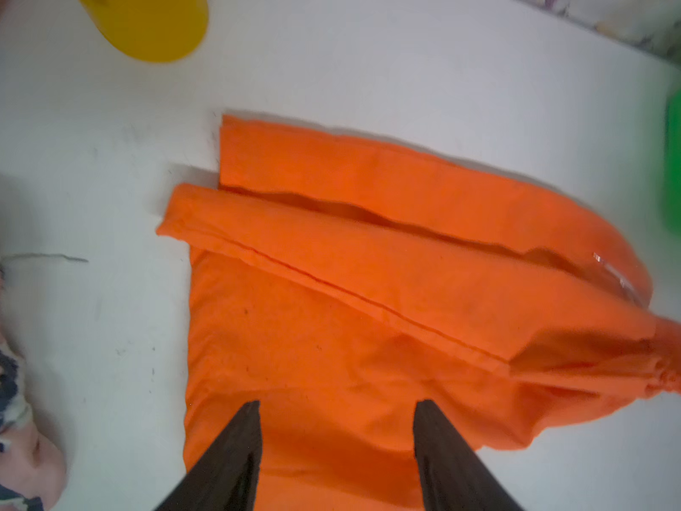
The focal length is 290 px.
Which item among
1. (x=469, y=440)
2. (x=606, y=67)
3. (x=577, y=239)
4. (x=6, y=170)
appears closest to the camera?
(x=6, y=170)

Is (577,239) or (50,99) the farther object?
(577,239)

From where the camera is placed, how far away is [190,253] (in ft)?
0.819

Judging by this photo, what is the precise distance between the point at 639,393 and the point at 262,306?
1.216ft

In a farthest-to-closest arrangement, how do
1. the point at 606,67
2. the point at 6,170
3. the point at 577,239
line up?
the point at 606,67
the point at 577,239
the point at 6,170

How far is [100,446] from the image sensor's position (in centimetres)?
23.5

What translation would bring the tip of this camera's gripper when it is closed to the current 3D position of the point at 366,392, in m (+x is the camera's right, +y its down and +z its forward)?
(0.024, 0.075, 0.183)

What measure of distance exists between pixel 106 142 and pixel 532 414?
1.542ft

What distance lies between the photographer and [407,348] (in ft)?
0.949

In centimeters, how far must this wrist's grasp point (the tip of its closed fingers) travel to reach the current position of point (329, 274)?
15.7

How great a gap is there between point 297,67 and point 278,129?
0.067 m

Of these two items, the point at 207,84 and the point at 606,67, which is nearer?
the point at 207,84

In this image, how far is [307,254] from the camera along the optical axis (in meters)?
0.243

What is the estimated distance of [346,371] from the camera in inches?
10.84

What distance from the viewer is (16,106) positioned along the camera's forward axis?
0.224m

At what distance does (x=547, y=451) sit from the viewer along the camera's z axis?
0.340 metres

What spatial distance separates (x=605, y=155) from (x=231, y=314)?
48.7cm

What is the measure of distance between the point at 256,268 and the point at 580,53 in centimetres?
47.4

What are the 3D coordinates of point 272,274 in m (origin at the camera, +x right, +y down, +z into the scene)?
(-0.061, 0.016, 0.259)

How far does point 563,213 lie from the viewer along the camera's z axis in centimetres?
32.1

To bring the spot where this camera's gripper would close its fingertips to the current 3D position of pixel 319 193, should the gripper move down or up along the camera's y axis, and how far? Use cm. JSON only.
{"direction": "up", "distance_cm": 10.5}

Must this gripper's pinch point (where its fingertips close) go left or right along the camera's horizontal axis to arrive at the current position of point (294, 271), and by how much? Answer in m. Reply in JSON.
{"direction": "left", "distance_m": 0.040}

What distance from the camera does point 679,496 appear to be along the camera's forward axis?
15.63 inches

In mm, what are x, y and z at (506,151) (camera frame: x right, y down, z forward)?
(195, -114, 332)

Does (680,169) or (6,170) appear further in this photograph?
(680,169)

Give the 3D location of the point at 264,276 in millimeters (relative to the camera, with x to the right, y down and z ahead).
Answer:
(-68, 17, 258)

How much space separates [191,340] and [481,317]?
26.7 cm
